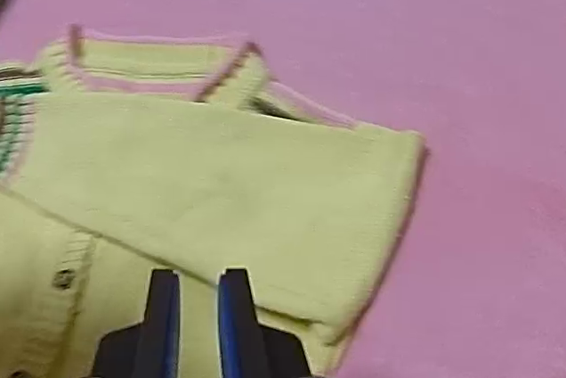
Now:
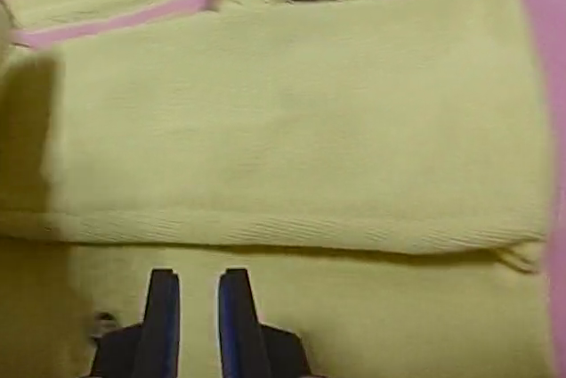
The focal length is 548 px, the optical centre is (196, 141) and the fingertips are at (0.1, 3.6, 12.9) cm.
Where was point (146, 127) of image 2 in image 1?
[127, 167]
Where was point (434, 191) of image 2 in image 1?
[280, 269]
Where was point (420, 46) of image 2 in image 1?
[323, 170]
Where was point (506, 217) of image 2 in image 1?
[316, 303]
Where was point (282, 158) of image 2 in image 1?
[200, 214]
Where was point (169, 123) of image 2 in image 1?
[142, 168]
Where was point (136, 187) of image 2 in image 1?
[108, 202]
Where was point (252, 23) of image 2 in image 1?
[219, 118]
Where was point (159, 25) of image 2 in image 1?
[162, 100]
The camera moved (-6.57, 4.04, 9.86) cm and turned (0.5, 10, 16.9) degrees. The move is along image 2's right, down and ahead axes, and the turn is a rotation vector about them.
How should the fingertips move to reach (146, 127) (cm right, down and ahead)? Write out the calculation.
Same point in image 1: (127, 167)
Lens distortion: small
With the camera's turn undone = (127, 167) rotated by (-0.5, -10, -16.9) degrees = (40, 207)
Disparity in x = 40 − 146 = -106 px
Pixels from centre = 40 − 196 = -156 px
Depth = (focal length × move right − pixels from centre × move ahead) ÷ disparity = (548 × (-6.57) − (-156) × 9.86) ÷ (-106) = (-3600.36 − (-1538.16)) ÷ (-106) = -2062.2 ÷ (-106) = 19.5 cm
Right of the camera = (x − centre x) × depth ÷ focal length = (146 − 196) × 19.5 ÷ 548 = -1.8 cm
Down from the camera = (y − centre y) × depth ÷ focal length = (127 − 141) × 19.5 ÷ 548 = -0.5 cm
Offset = (right, down, depth) − fingertips = (-1.8, -0.5, 19.5) − (0.1, 3.6, 12.9) = (-1.9, -4.1, 6.6) cm
Between the fingers? no
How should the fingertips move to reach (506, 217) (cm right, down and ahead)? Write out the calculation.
Same point in image 1: (316, 303)
Lens distortion: too large to triangulate
Depth ≈ 15.5 cm
Right of the camera ≈ 10.0 cm
Down from the camera ≈ 2.4 cm
Offset = (right, down, depth) − fingertips = (10.0, 2.4, 15.5) − (0.1, 3.6, 12.9) = (9.9, -1.2, 2.6) cm
Between the fingers? no
